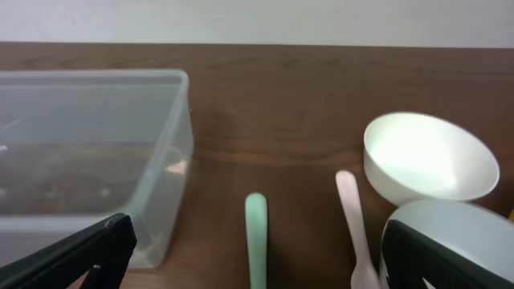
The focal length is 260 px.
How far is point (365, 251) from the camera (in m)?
0.23
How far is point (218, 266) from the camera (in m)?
0.23
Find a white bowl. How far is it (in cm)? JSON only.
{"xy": [429, 161], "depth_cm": 30.8}
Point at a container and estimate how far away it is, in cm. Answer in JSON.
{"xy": [97, 136], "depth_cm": 33.6}
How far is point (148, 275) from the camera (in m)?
0.23
